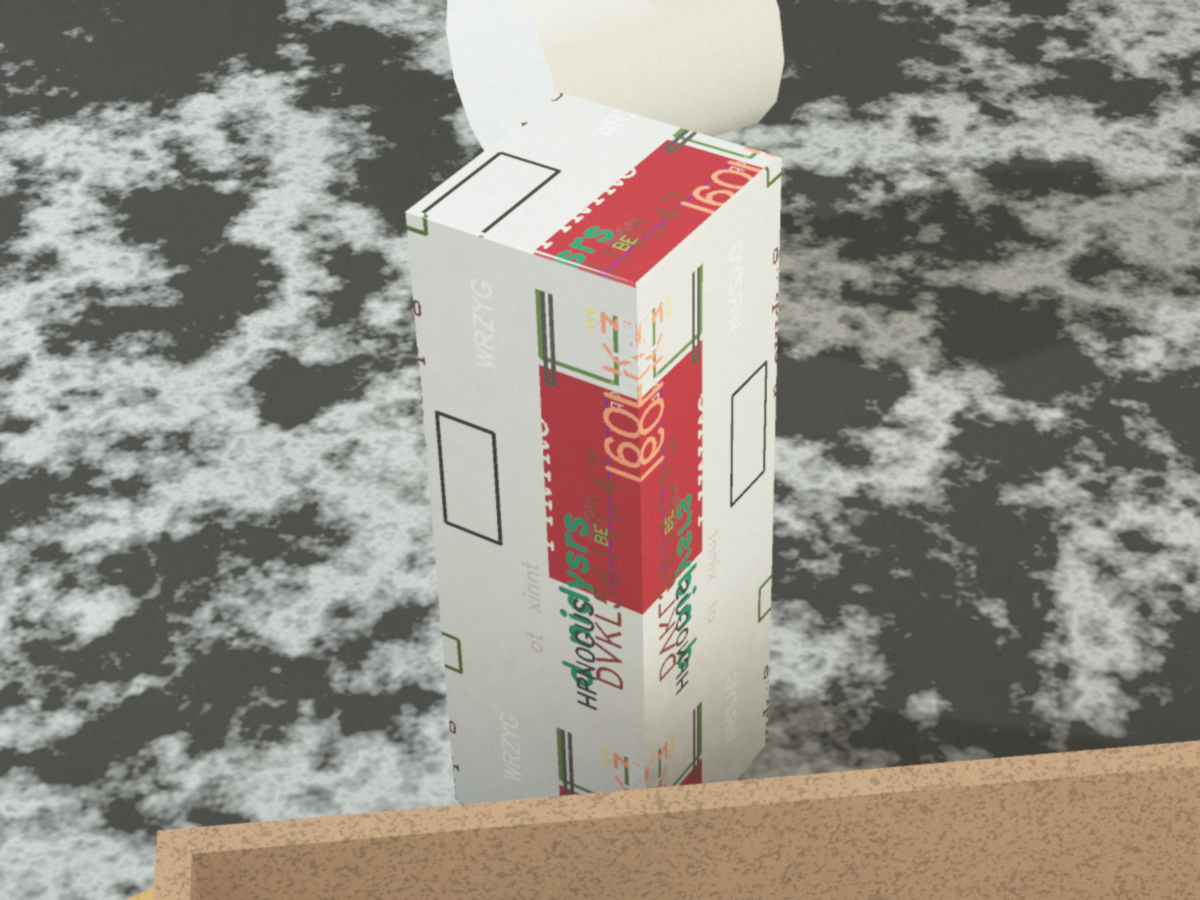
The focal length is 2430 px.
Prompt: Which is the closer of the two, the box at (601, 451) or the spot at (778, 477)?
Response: the box at (601, 451)

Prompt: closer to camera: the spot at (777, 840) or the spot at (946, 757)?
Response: the spot at (777, 840)

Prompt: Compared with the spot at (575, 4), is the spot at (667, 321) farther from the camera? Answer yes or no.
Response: no

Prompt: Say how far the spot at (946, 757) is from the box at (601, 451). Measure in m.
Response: ~0.190 m

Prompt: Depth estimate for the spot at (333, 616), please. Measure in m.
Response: ~0.796 m

